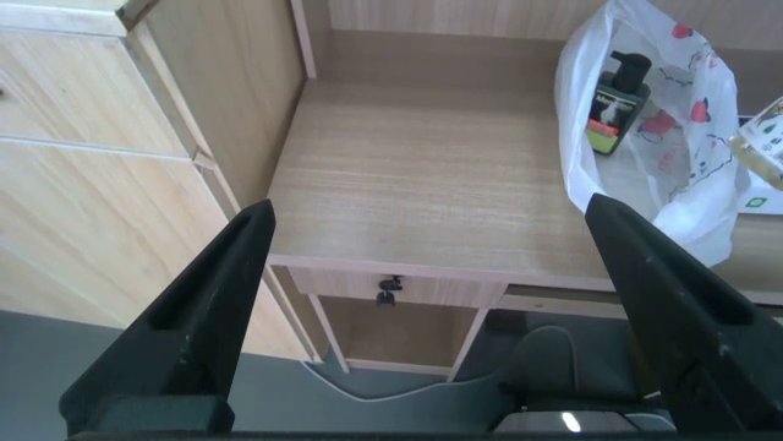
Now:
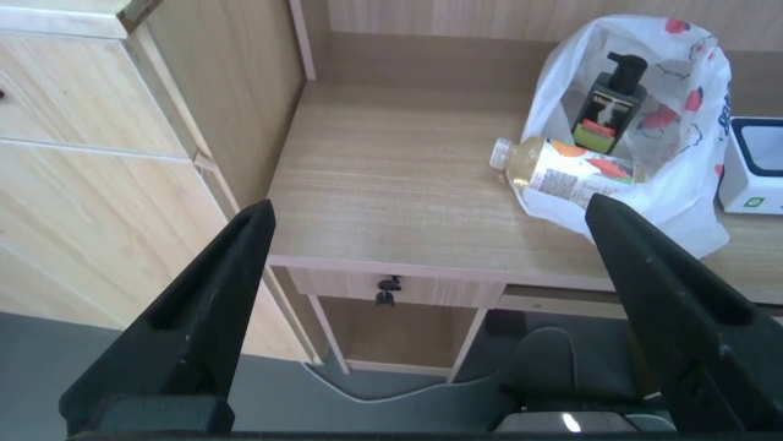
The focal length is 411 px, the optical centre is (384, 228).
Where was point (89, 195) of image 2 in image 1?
[89, 194]
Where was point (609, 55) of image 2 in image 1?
[613, 54]
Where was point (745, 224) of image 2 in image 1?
[748, 224]
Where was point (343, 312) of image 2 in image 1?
[343, 312]
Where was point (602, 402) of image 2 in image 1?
[602, 401]
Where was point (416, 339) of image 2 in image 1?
[416, 339]
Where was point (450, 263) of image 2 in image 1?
[452, 264]
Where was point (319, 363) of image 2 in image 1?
[319, 362]
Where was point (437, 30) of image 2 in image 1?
[438, 28]
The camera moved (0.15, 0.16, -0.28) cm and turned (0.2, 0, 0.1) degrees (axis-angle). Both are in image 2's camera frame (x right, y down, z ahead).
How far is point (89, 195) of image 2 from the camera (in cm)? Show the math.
In image 1: (89, 194)
Lens distortion: small
With the camera's turn undone = (89, 194) rotated by (-0.2, 0, -0.1) degrees = (89, 196)
Parallax in y = 196 - 195 = 1 px, too small to triangulate
Depth ≈ 48.8 cm
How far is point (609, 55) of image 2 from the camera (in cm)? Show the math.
In image 1: (613, 54)
Lens distortion: small
With the camera's turn undone = (613, 54) rotated by (-0.2, 0, -0.1) degrees = (612, 55)
Parallax in x = 612 - 609 = 3 px, too small to triangulate
Depth ≈ 46.3 cm
